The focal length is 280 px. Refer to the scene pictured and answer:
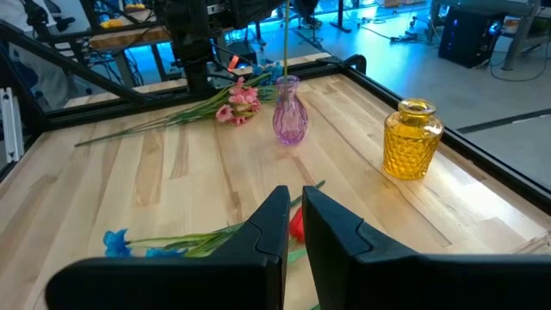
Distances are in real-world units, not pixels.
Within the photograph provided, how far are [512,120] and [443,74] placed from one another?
3.013ft

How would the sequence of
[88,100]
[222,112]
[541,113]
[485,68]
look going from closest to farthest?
[222,112] < [88,100] < [541,113] < [485,68]

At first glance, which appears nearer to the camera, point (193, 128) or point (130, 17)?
point (193, 128)

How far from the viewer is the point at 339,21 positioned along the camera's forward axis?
14.537 feet

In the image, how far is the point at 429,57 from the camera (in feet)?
10.179

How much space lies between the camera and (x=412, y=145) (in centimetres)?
35.5

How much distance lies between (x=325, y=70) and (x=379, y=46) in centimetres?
327.8

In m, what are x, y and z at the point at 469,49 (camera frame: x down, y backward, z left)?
(-1.006, -2.719, -1.922)

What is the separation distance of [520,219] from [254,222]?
15.02 inches

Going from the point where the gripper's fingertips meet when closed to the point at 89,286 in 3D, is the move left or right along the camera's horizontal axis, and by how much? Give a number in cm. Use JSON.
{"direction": "left", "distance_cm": 3.3}

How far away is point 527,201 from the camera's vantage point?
1.104ft

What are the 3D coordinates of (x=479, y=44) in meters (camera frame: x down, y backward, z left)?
(-1.024, -2.635, -1.961)

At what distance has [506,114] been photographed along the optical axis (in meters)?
2.038

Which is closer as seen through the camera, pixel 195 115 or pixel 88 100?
pixel 195 115

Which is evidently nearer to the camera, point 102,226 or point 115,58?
point 102,226

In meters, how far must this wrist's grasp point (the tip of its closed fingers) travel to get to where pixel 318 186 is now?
0.292

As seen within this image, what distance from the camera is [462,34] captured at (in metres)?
2.748

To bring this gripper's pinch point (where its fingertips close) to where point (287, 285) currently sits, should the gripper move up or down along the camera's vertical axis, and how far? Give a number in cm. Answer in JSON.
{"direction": "down", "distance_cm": 11.6}

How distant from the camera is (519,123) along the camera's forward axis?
192.5 cm

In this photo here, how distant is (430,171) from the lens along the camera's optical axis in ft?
1.299

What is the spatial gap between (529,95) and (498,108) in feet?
1.209

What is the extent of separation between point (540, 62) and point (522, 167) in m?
1.872

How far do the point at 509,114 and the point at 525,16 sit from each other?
3.475 ft

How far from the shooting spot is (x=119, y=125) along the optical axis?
23.99 inches

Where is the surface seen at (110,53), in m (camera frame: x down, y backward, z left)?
(-0.557, -1.574, 0.928)

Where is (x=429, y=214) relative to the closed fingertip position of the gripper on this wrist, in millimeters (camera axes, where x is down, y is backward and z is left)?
(58, -227, -177)

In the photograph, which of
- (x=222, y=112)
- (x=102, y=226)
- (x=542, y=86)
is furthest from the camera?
(x=542, y=86)
